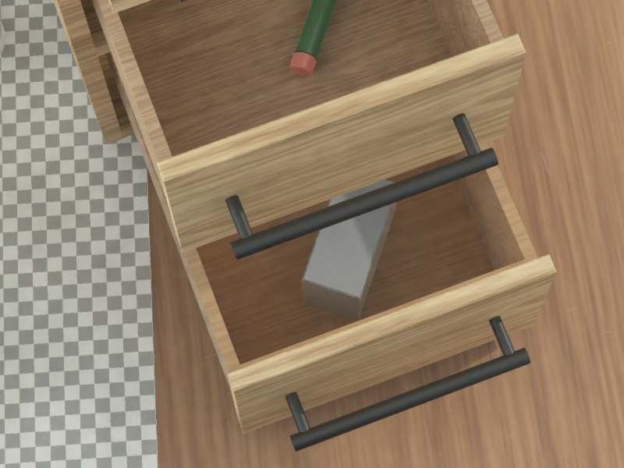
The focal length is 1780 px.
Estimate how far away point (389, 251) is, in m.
1.224
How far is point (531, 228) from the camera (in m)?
1.246
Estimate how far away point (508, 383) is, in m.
1.213
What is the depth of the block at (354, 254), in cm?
120.5
